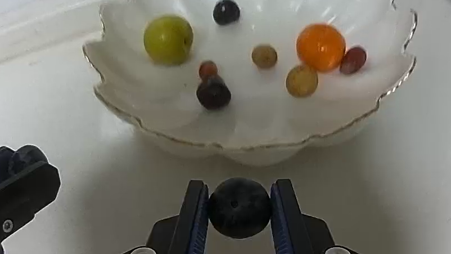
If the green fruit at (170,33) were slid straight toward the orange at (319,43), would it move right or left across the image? right
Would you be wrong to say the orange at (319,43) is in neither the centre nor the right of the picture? yes
